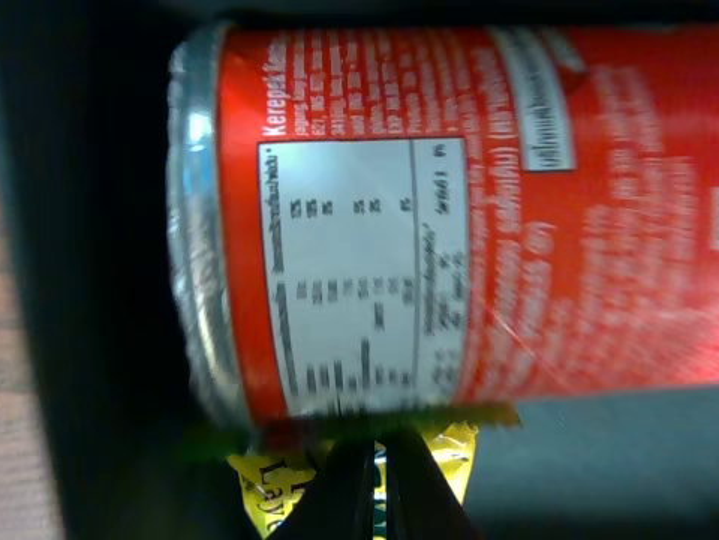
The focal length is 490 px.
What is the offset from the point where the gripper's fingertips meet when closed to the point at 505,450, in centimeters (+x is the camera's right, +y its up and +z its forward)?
(4.0, -1.9, 4.6)

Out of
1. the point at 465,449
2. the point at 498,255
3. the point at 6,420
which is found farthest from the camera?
the point at 6,420

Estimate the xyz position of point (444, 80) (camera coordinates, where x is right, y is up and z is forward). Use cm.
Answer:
(1.1, 2.4, 6.0)

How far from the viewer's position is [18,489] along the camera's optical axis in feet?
0.462

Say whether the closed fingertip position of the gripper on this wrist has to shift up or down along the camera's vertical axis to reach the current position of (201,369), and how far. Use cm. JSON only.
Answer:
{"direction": "up", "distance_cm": 2.1}

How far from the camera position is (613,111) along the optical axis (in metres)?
0.059

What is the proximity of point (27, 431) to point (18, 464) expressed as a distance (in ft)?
0.035

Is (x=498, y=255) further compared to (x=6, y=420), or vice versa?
(x=6, y=420)

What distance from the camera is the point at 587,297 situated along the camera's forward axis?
6.1 centimetres

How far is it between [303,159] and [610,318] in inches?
1.74

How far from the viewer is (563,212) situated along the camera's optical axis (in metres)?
0.058

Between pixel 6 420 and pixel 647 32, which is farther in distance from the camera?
pixel 6 420

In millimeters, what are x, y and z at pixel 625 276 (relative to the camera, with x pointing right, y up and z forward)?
(34, -1, 60)

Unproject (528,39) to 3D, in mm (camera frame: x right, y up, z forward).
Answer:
(23, 31, 64)

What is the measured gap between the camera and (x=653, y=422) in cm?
14.2

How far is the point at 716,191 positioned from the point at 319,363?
55 mm

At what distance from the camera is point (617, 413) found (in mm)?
141

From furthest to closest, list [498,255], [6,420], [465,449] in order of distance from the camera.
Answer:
[6,420] > [465,449] > [498,255]

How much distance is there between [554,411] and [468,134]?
10.9cm

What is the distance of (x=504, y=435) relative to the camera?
0.141 meters

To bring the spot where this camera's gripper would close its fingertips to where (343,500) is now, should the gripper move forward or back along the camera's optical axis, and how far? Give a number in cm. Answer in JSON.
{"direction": "back", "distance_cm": 3.3}

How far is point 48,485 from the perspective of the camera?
140 mm

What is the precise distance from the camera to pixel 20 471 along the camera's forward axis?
0.140 meters

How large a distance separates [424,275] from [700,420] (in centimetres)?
13.4

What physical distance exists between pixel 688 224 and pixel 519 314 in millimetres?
24

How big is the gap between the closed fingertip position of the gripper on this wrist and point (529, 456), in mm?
71

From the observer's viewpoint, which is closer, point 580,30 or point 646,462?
point 580,30
